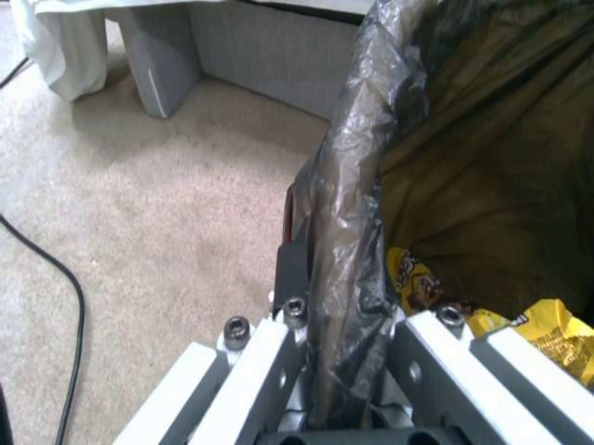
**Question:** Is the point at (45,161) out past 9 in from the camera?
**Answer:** yes

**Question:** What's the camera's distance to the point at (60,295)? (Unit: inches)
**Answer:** about 16.6 in

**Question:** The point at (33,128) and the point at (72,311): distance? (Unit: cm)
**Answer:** about 33.9 cm

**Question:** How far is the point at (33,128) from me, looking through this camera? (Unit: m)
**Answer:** about 0.570 m

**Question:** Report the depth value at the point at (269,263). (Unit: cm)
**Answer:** about 49.8 cm

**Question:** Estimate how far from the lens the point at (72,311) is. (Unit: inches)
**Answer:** about 16.2 in

